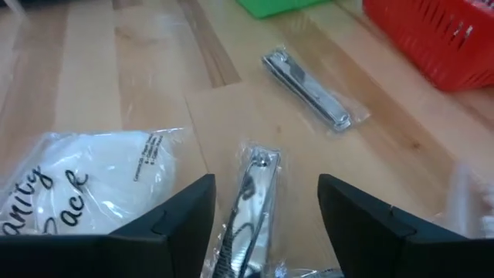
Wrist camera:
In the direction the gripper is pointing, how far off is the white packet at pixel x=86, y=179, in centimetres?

About 0.7 cm, forward only.

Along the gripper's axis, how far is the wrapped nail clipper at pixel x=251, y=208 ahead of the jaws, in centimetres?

The wrapped nail clipper at pixel x=251, y=208: 0.8 cm.

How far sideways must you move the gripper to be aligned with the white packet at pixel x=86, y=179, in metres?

Estimate: 0.087 m to the left.

